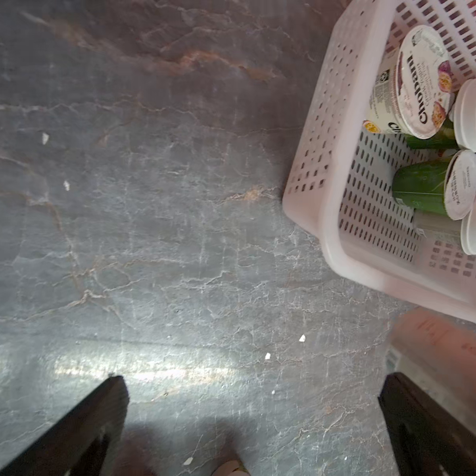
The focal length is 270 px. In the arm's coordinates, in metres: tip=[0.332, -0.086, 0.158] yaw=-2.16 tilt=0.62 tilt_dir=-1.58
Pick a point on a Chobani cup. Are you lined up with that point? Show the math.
Chobani cup: at (412, 86)
Where the gripper would land if it went straight down: (162, 278)
Offset right in the image ≈ 0.224 m
Offset up in the image ≈ 0.157 m
Image right, in the arm's axes = (cos(yaw), sin(yaw)) = (cos(-2.16), sin(-2.16)) = (-0.556, -0.831)
Image up, in the arm's axes = (-sin(yaw), cos(yaw)) = (0.831, -0.556)
Move = offset right * image right + offset up * image up = 0.224 * (-0.556, -0.831) + 0.157 * (0.831, -0.556) = (0.006, -0.273) m
Goal = tip + move = (0.332, -0.086) + (0.006, -0.273) = (0.338, -0.359) m
Length of the move = sqrt(0.006^2 + (-0.273)^2) = 0.273 m
Lined up (within 0.02 m)? 0.273 >= 0.02, so no
